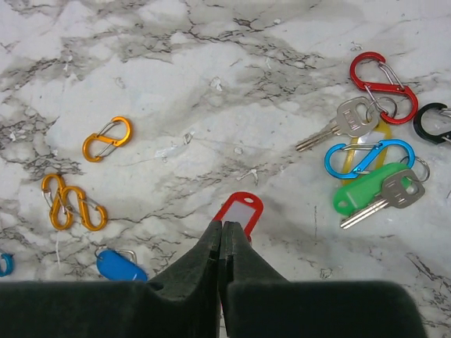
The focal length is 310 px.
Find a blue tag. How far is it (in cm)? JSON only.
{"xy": [112, 265], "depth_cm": 24.5}
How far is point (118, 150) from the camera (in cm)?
25.2
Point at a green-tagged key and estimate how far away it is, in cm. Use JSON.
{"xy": [356, 195], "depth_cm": 18.8}
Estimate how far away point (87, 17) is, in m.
0.263
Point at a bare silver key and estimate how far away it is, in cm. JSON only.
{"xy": [348, 122], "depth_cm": 19.5}
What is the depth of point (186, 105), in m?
0.233
